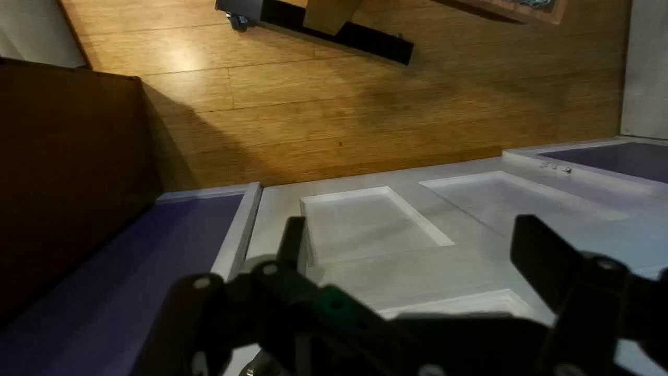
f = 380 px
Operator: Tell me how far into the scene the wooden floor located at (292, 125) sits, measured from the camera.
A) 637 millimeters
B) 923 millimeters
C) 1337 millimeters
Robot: C)
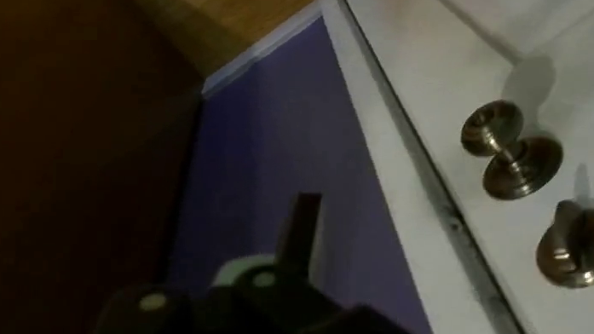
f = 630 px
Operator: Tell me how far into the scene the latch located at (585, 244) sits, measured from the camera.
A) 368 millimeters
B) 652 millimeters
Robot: A)
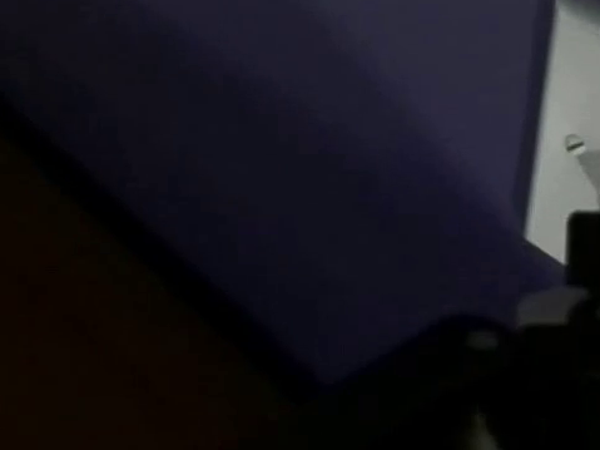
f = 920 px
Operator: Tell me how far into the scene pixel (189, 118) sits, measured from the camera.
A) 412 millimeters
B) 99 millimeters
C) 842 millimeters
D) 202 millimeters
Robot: A)
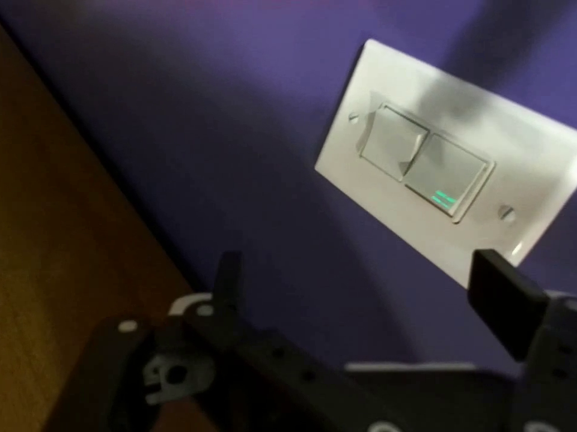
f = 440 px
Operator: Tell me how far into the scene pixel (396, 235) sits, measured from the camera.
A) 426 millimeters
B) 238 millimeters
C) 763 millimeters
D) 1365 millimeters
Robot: B)
